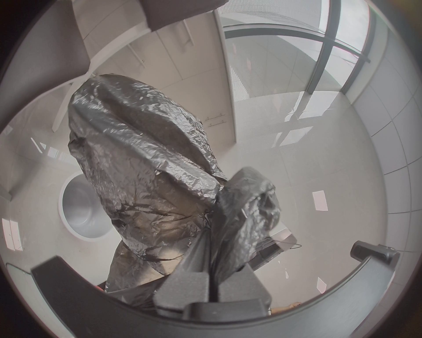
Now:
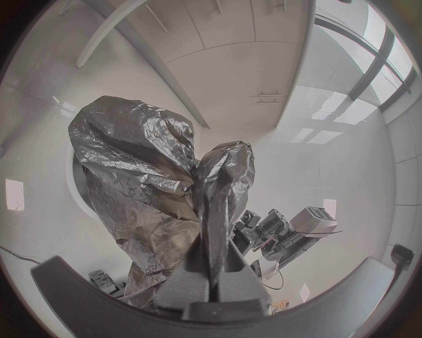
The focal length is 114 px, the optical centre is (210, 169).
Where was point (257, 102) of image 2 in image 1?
[208, 126]
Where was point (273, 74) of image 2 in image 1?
[210, 101]
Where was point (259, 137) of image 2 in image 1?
[222, 155]
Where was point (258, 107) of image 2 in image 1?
[211, 130]
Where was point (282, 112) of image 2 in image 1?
[235, 129]
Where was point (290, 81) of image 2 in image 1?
[228, 101]
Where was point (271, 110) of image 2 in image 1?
[223, 129]
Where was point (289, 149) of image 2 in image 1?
[252, 159]
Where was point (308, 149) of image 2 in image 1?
[271, 154]
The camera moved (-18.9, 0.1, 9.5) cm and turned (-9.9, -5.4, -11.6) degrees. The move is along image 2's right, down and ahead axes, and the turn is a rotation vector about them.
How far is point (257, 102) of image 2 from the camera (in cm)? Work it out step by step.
Match in image 1: (208, 126)
Lens distortion: too large to triangulate
Depth by eye ≈ 69.4 cm
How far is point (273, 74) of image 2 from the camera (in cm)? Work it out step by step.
Match in image 1: (210, 101)
Lens distortion: too large to triangulate
Depth by eye ≈ 45.0 cm
